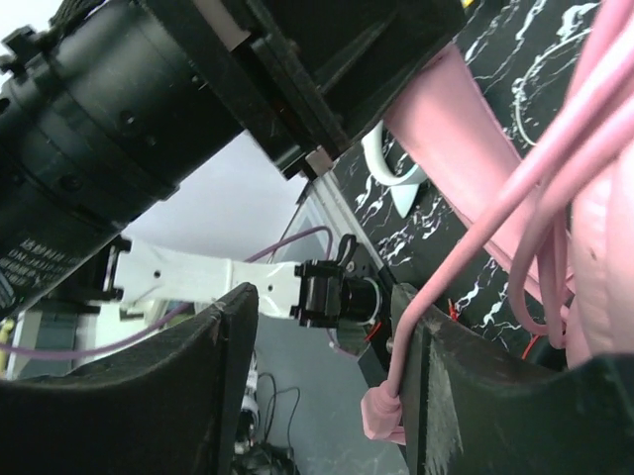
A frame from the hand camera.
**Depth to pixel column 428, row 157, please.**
7.0 in

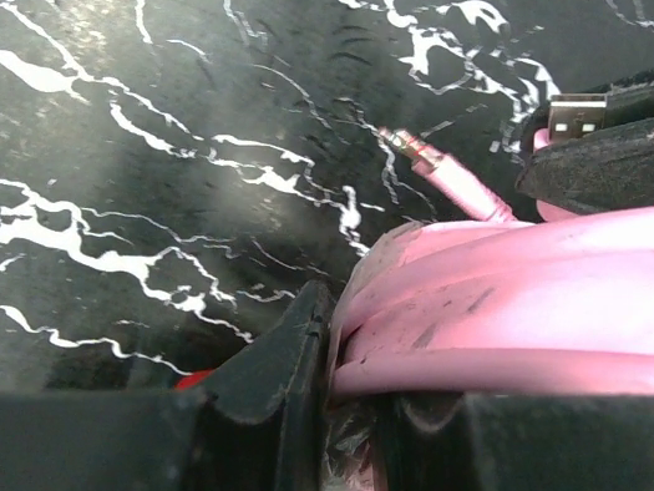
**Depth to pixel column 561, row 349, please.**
3.0 in

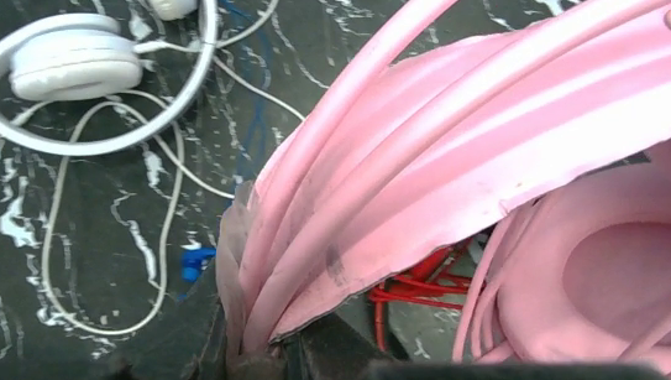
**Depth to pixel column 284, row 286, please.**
3.5 in

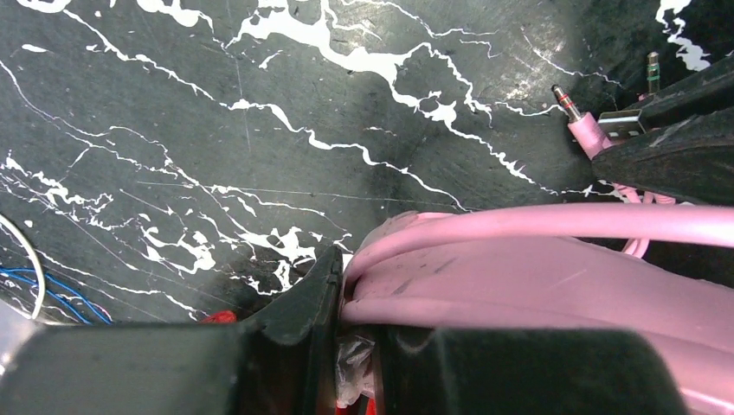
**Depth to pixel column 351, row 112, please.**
6.0 in

